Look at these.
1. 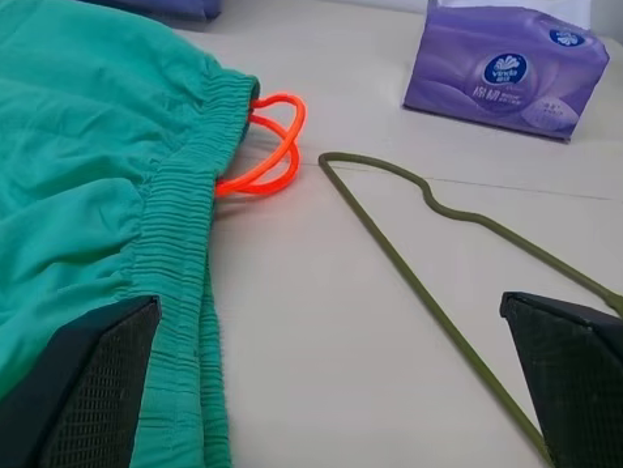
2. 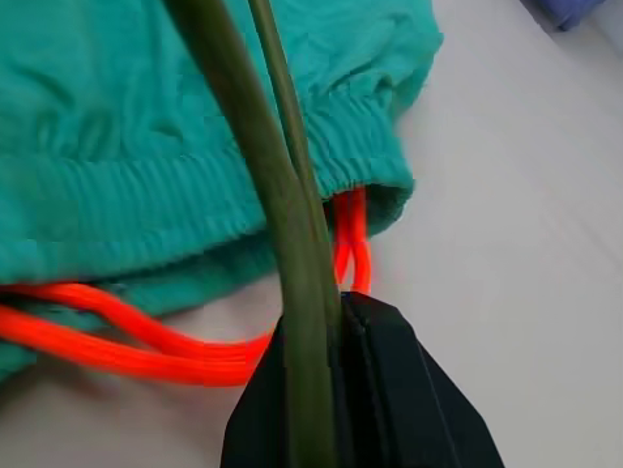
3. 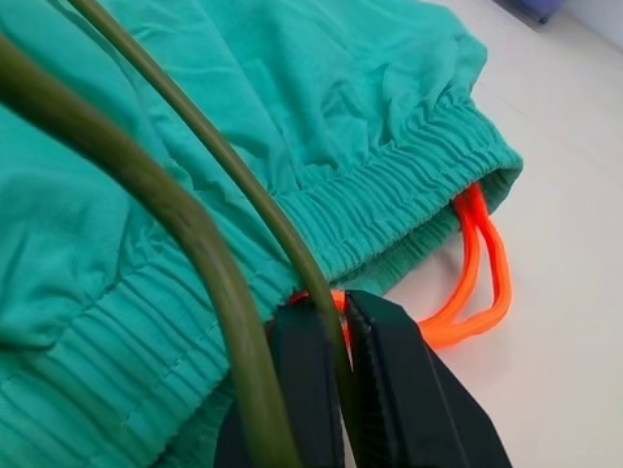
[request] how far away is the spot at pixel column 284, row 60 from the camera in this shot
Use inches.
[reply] It's about 6.0 in away.
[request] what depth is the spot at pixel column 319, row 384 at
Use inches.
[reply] It's 2.6 in away.
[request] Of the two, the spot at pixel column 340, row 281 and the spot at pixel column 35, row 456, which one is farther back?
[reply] The spot at pixel column 340, row 281 is more distant.
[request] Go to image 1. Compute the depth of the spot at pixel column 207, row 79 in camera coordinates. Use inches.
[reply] About 11.6 in.
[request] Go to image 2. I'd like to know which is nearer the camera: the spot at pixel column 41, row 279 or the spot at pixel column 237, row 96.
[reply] It's the spot at pixel column 237, row 96.
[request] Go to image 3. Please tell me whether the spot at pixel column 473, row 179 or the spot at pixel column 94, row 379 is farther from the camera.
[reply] Probably the spot at pixel column 473, row 179.
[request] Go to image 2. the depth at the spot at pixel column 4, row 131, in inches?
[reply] It's 3.8 in away.
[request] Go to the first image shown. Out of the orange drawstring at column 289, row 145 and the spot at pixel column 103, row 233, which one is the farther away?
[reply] Farther: the orange drawstring at column 289, row 145
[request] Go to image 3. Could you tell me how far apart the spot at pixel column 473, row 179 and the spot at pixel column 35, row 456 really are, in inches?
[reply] ~4.8 in
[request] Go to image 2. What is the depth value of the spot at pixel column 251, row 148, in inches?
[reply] 2.5 in, roughly.
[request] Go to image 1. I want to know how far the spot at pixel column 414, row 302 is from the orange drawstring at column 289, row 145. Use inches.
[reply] ~4.1 in
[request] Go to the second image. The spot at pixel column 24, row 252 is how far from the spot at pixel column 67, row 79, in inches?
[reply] About 1.8 in, straight-line.
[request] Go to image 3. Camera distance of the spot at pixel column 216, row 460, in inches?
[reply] Approximately 2.3 in.
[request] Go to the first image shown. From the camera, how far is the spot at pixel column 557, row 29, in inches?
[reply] It's 13.8 in away.
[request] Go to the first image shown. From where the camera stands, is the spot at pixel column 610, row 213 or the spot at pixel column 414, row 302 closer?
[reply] It's the spot at pixel column 414, row 302.
